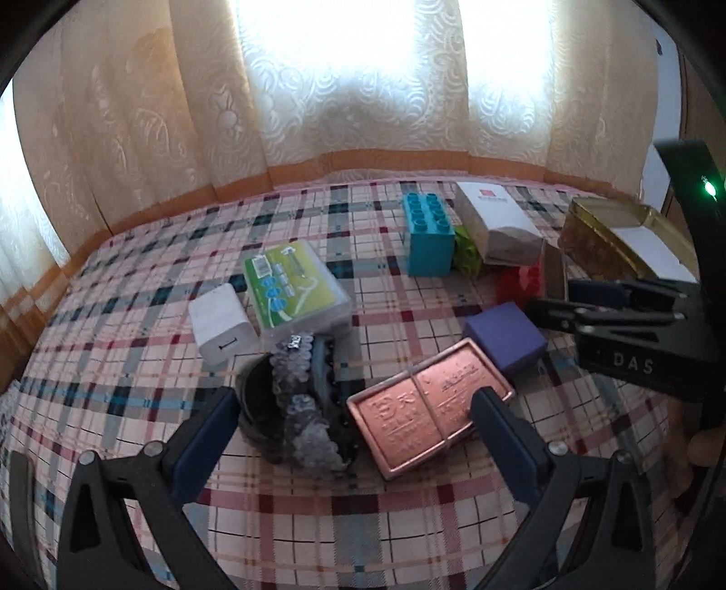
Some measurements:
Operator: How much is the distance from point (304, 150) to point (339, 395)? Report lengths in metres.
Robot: approx 0.314 m
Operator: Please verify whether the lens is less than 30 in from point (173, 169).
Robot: yes
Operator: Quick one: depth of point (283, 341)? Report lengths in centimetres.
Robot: Estimated at 14.3 cm.
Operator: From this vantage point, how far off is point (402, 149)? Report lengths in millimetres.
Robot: I'd say 322 mm.
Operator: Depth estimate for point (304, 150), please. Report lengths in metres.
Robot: Somewhere near 0.309 m.
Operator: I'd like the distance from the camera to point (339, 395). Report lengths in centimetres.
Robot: Around 11.8 cm.
